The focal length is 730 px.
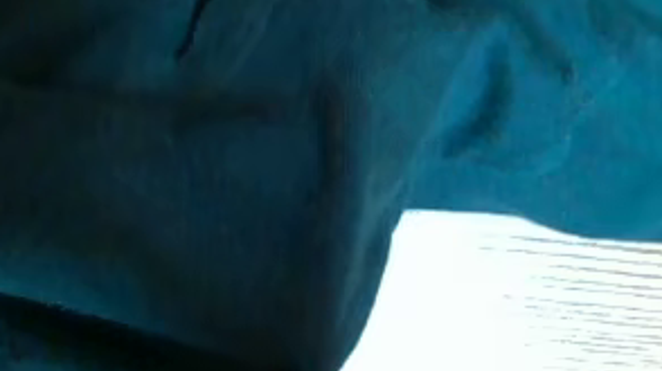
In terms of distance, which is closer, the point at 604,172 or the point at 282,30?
the point at 282,30

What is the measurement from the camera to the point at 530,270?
20.2cm

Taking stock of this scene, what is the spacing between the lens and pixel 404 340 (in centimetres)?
20.8

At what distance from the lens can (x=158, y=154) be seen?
166mm

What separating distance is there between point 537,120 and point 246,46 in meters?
0.073

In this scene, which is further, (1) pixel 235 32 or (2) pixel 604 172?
(2) pixel 604 172

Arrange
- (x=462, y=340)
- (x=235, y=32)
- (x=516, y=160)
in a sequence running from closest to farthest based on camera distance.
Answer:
1. (x=235, y=32)
2. (x=516, y=160)
3. (x=462, y=340)

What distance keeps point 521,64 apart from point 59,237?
0.114 meters

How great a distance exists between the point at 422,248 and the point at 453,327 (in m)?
0.028

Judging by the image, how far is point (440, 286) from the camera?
0.201 metres

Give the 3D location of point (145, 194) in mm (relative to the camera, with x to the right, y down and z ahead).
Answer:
(-43, 2, 167)

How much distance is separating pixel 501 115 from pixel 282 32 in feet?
0.185

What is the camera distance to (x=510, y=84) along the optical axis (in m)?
0.175

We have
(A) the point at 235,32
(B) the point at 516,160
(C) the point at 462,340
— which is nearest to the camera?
(A) the point at 235,32

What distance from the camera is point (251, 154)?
0.552ft

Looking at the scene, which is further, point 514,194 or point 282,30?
point 514,194

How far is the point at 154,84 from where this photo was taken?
16.3 centimetres

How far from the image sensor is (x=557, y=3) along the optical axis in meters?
0.171

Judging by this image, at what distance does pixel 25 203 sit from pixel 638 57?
5.83 inches

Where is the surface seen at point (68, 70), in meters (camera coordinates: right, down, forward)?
(-0.058, -0.025, 0.158)

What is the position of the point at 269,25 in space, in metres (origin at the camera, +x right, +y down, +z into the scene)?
(-0.014, -0.036, 0.162)

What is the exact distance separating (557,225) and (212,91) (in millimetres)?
97

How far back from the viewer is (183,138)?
0.166 m
